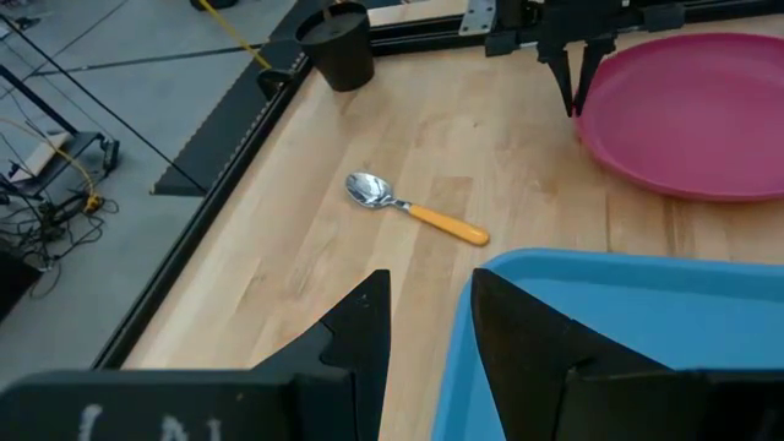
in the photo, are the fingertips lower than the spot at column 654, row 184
Yes.
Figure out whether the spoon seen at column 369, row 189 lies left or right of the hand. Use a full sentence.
Relative to the end effector, the spoon seen at column 369, row 189 falls on the left.
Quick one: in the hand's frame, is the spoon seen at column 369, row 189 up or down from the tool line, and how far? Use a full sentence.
The up/down offset of the spoon seen at column 369, row 189 from the tool axis, in gripper coordinates, is 67mm down.
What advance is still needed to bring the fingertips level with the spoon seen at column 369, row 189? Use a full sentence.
The along-axis distance from the fingertips to the spoon seen at column 369, row 189 works out to 363mm.
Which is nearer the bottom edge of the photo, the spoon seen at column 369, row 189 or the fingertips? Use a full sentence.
The fingertips are nearer the bottom of the photo than the spoon seen at column 369, row 189.
